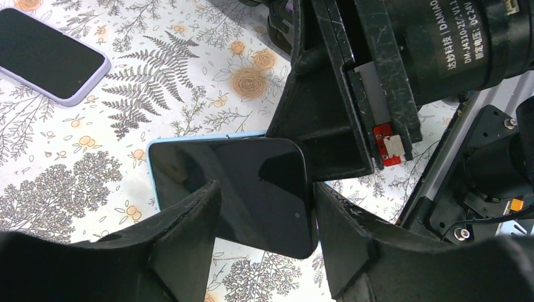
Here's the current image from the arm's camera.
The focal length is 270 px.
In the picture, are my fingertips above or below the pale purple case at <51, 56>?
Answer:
The fingertips appear below the pale purple case at <51, 56> in the picture.
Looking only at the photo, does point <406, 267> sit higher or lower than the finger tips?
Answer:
In the photo, point <406, 267> appears lower than the finger tips.
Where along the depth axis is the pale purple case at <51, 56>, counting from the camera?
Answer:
Measured from the camera, the pale purple case at <51, 56> is 30.8 centimetres away.
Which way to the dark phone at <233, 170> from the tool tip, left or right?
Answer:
Compared with the jaws, the dark phone at <233, 170> is off to the left.
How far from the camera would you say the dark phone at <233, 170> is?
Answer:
From the look of it, the dark phone at <233, 170> is 16.9 centimetres from the camera.
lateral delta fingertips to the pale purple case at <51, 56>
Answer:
The left-right offset of the pale purple case at <51, 56> with respect to the end effector is 24.8 centimetres to the left.
